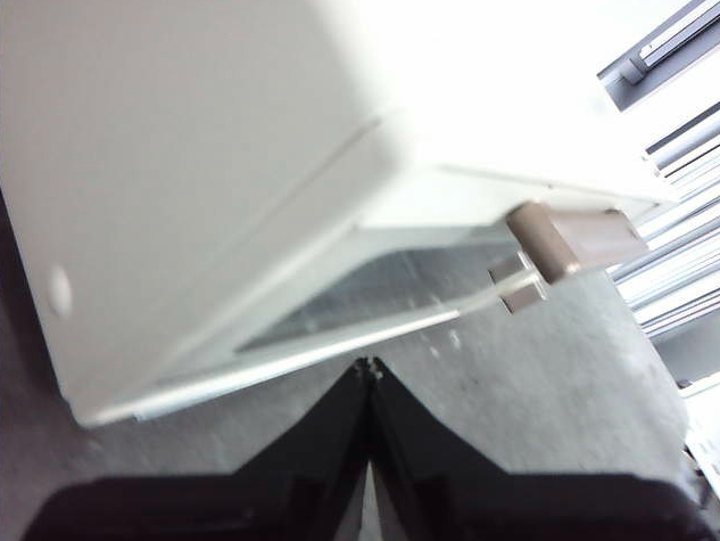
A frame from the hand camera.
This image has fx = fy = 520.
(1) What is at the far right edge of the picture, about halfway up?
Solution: It looks like a set of pale slats, like window blinds.
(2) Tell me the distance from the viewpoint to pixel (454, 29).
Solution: roughly 15.5 centimeters
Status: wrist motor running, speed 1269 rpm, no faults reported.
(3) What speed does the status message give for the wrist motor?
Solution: 1269 rpm
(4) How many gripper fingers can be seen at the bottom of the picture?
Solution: two
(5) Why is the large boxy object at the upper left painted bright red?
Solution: It isn't red; it's white.
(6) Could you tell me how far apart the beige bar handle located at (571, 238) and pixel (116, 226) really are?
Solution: roughly 14.9 centimeters
